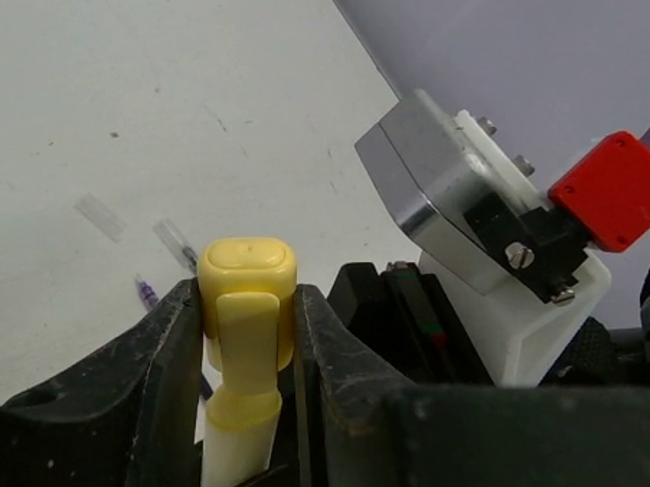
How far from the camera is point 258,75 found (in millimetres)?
612

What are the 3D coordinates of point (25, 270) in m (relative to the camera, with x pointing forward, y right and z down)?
(0.388, -0.216, 0.019)

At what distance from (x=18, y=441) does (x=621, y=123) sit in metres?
0.698

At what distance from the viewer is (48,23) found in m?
0.489

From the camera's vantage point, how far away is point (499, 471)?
0.107 feet

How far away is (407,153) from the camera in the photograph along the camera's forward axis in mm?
138

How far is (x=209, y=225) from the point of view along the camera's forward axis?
0.492 m

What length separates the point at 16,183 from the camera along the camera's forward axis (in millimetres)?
411

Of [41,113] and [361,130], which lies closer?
[41,113]

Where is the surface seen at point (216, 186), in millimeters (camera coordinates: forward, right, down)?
(515, -100, -53)

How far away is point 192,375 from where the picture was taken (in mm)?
124

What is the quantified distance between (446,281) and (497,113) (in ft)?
1.967

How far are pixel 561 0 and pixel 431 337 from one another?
0.596 meters

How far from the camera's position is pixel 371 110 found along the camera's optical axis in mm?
695

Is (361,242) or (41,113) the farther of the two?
(361,242)

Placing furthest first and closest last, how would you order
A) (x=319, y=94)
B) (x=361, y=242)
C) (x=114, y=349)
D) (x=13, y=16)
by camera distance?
1. (x=319, y=94)
2. (x=361, y=242)
3. (x=13, y=16)
4. (x=114, y=349)

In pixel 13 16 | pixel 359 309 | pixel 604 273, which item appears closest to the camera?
pixel 604 273

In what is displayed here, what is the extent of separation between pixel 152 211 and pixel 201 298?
1.159ft

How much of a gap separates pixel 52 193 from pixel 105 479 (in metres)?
0.415

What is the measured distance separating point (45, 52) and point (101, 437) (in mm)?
509

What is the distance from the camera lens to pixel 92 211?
0.437 m

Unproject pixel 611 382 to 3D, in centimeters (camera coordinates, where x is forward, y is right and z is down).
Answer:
(19.1, 9.1, 4.5)

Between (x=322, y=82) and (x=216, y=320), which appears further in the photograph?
(x=322, y=82)
